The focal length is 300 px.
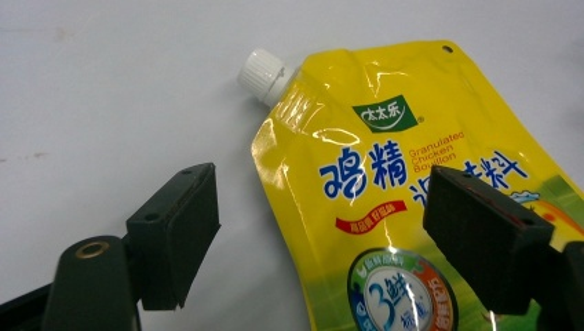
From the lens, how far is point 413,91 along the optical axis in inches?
6.34

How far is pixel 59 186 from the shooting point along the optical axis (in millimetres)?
123

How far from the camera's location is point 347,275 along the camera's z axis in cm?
11.3

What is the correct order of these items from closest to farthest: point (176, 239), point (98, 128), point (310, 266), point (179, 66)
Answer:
point (176, 239), point (310, 266), point (98, 128), point (179, 66)

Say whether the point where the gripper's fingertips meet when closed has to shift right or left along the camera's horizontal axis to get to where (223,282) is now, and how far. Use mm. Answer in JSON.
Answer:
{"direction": "left", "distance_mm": 36}

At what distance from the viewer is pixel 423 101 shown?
15.9 centimetres

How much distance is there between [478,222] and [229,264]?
8.9 cm

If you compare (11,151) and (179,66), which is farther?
(179,66)

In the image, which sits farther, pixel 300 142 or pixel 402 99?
pixel 402 99

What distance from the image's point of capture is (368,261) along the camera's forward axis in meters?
0.117

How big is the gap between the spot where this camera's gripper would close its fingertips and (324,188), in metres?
0.013

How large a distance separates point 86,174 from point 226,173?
59mm

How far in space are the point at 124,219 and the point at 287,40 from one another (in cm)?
12.6

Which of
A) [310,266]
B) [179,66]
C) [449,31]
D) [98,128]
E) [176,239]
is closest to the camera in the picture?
[176,239]

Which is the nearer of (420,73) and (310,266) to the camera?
(310,266)

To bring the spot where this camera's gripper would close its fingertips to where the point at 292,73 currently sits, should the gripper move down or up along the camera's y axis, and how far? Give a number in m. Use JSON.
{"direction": "up", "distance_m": 0.052}

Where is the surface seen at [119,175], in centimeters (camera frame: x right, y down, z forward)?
(-7.5, 0.4, 12.9)

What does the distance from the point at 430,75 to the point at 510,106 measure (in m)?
0.055

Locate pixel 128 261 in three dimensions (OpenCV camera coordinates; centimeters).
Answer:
(-3.5, 2.0, 6.4)

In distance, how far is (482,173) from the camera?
0.477ft

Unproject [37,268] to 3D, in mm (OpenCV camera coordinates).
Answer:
(-95, 38, 110)

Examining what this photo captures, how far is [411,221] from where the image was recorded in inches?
5.10

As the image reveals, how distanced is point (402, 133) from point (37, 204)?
0.539 ft

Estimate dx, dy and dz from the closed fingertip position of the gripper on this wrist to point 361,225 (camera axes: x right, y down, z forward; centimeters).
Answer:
(1.9, 1.7, 1.1)

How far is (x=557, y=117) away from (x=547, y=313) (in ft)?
0.550

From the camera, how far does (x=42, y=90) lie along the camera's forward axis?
0.459ft

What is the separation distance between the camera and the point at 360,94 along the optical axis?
154 millimetres
